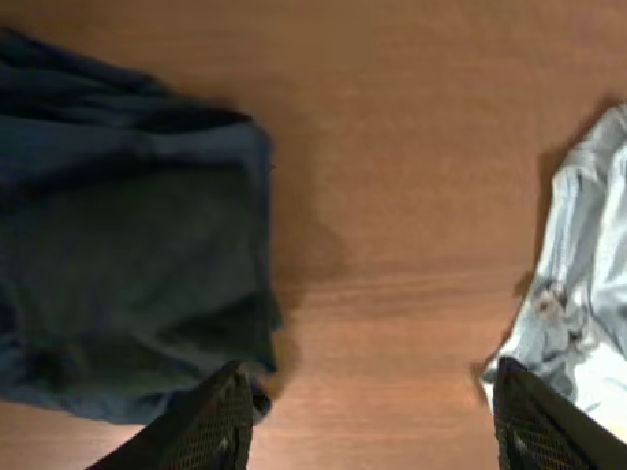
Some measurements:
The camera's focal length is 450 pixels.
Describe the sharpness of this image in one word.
Blurry

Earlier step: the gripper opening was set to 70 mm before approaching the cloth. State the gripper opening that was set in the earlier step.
The gripper opening was set to 70 mm.

Relative to where the hand is now, is the crumpled dark navy fabric garment at (100, 252) left or right?
left

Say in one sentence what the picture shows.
A dark piece of fabric lies on the left and a pale one on the right of a brown wooden surface, with dark gripper tips visible at the bottom edge.

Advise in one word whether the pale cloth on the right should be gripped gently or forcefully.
Gently

